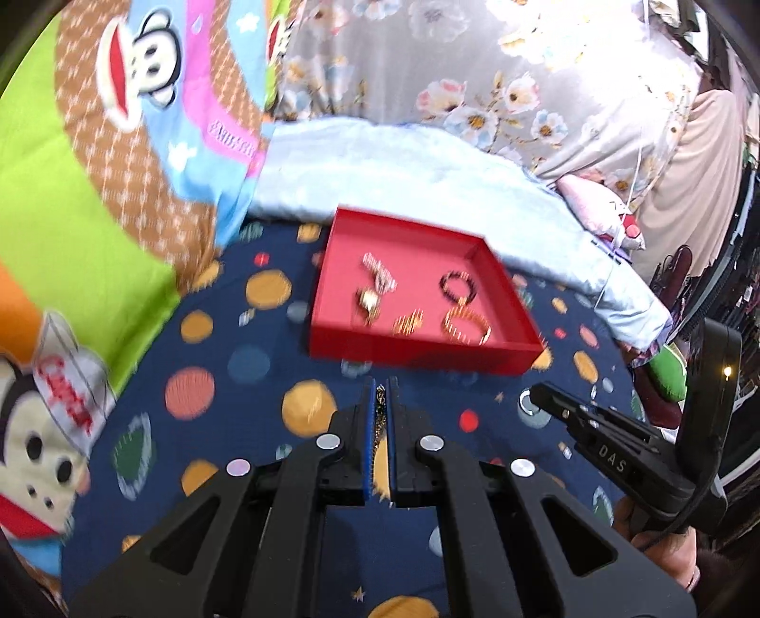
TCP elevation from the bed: 11.2 centimeters
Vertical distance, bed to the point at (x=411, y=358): 2.0 centimeters
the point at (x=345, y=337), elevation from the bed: 3.8 centimeters
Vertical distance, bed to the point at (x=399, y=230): 2.9 centimeters
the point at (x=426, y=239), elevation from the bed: 2.4 centimeters
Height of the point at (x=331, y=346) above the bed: 2.2 centimeters
